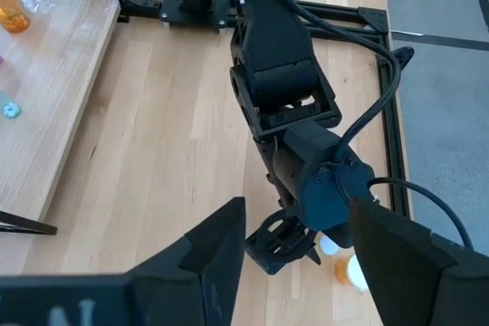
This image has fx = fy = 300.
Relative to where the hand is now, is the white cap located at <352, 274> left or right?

Right

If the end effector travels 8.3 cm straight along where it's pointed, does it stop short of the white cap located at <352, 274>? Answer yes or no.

Yes

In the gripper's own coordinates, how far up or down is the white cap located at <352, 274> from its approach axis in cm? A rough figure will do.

21 cm down

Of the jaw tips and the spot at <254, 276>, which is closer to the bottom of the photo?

The spot at <254, 276>

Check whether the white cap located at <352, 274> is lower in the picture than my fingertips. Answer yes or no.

Yes

